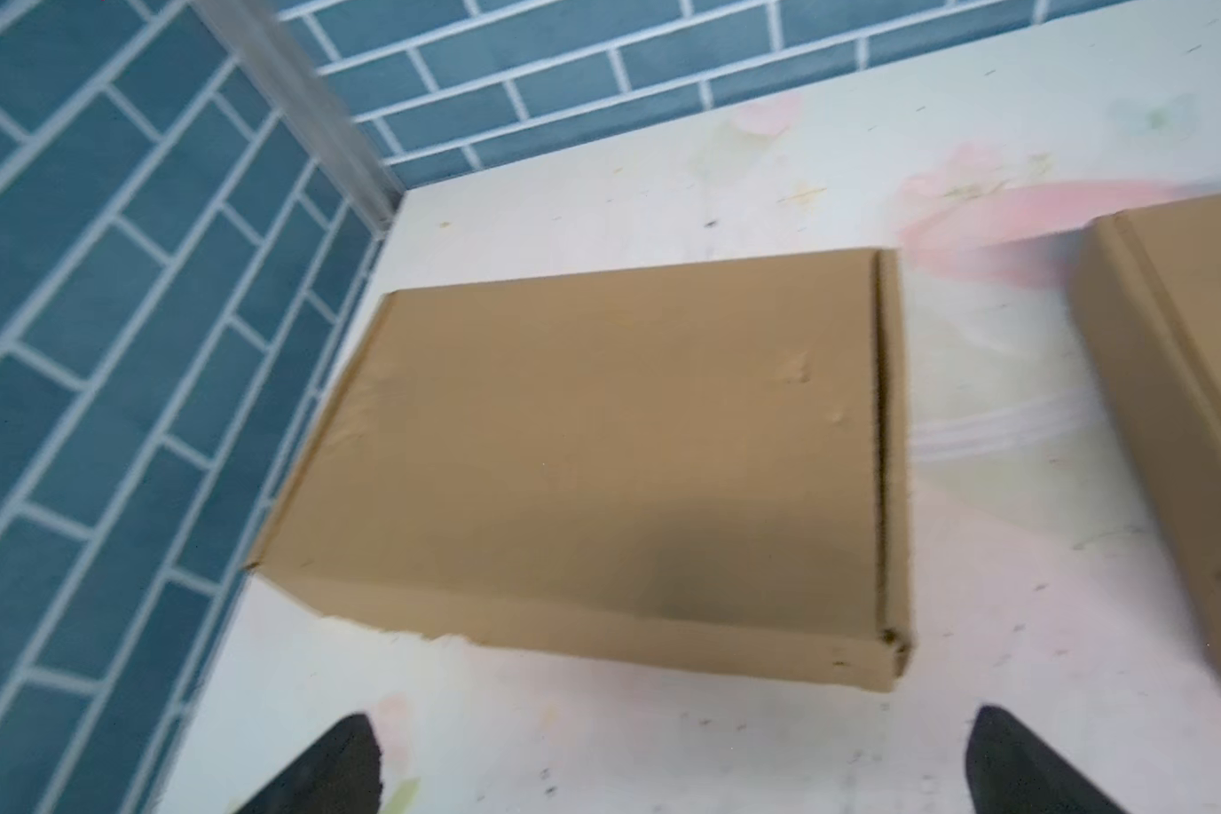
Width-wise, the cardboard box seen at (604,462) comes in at 17.2 cm.
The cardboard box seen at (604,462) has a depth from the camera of 24.9 cm.
